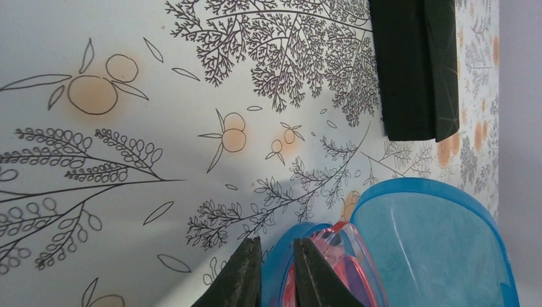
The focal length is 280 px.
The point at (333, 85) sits 14.8cm from the camera.
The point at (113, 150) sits 7.8cm from the camera.
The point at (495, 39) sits 43.4cm from the camera.
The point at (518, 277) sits 52.8cm from the camera.
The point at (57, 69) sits 6.9cm from the camera.
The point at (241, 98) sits 10.8cm from the camera.
